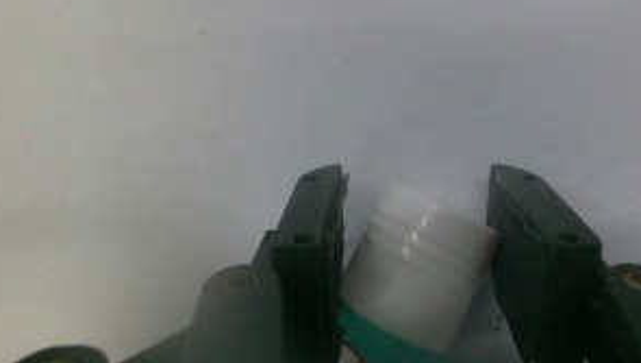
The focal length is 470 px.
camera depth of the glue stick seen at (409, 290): 7.7 centimeters
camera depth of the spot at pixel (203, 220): 12.0 centimeters
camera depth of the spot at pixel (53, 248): 12.6 centimeters
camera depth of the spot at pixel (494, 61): 10.9 centimeters
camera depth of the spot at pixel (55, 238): 12.6 centimeters
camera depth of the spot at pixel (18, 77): 13.2 centimeters
